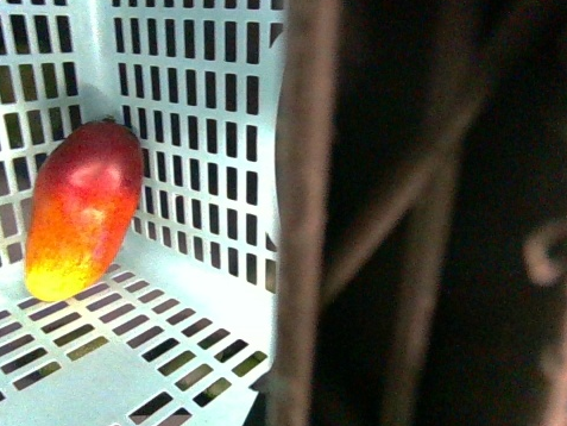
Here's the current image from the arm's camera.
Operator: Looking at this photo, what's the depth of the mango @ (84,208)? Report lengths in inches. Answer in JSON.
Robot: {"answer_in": 10.8}
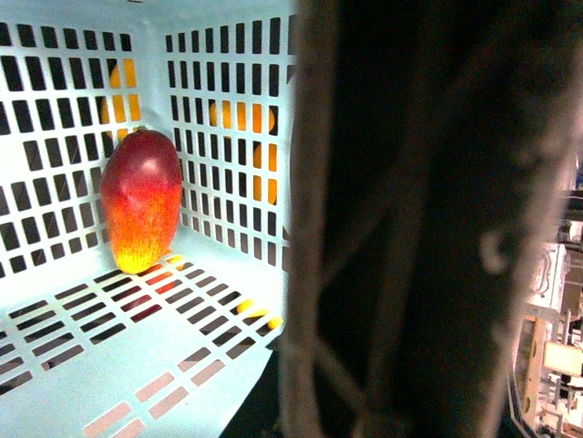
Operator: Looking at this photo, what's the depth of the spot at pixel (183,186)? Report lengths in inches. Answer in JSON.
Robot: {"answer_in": 12.5}
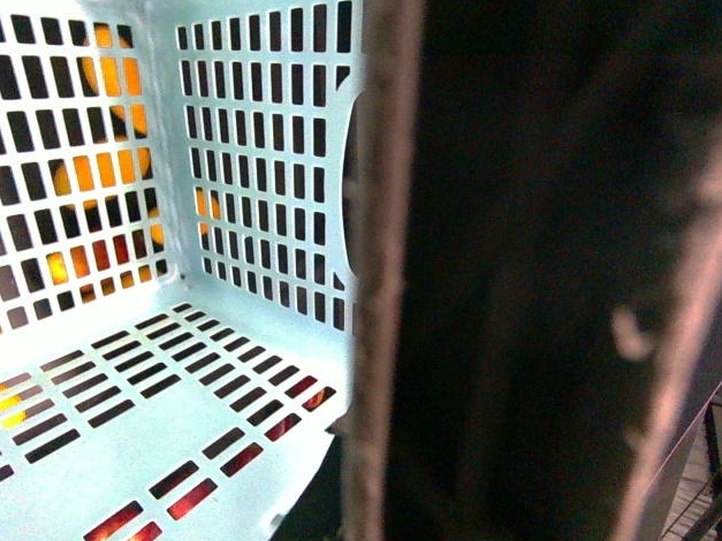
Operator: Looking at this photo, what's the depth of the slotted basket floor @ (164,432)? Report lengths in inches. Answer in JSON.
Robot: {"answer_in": 9.3}
